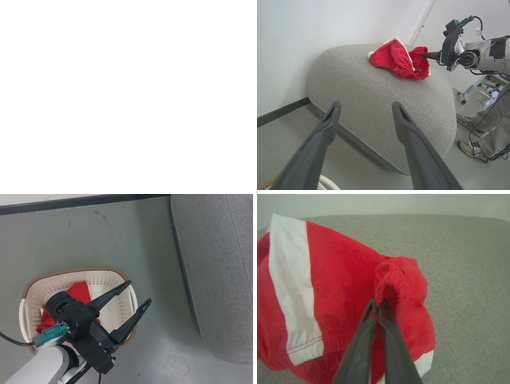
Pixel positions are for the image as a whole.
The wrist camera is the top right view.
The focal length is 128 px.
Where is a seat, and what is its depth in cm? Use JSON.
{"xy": [368, 87], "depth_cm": 40.4}
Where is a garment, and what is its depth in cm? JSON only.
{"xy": [397, 59], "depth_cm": 39.8}
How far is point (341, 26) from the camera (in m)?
0.54
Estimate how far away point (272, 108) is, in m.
0.49
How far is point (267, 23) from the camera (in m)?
0.32
